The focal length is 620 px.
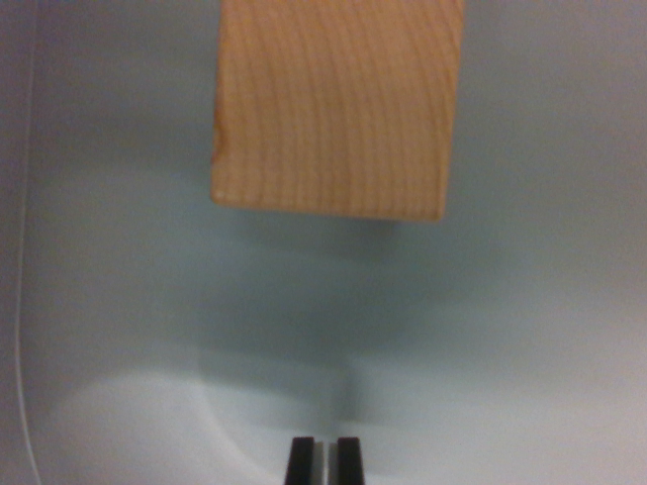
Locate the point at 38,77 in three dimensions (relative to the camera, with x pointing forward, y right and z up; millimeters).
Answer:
(152, -70, 42)

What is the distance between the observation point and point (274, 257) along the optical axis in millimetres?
159

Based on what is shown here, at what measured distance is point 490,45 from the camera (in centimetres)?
15.9

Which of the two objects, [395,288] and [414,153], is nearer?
[414,153]

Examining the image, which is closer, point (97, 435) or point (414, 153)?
point (414, 153)

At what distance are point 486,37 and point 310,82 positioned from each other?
0.068 m

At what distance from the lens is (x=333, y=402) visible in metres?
0.163

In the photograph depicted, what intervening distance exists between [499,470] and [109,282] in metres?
0.114

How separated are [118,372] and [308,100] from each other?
9.0cm

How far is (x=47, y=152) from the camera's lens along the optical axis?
0.153 m

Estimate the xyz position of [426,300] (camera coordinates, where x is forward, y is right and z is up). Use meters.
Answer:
(0.163, 0.026, -0.014)

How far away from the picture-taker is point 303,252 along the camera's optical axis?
0.160 meters

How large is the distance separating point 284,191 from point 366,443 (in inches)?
3.27

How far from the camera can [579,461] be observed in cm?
16.9

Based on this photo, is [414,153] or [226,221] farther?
[226,221]

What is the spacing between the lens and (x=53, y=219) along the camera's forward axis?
6.08 inches

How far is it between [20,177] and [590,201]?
0.145 meters

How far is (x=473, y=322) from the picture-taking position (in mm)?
164

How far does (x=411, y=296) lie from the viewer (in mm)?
163

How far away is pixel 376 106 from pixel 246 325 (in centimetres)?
7.3

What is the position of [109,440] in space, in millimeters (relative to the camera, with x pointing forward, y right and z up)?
(160, -56, -49)
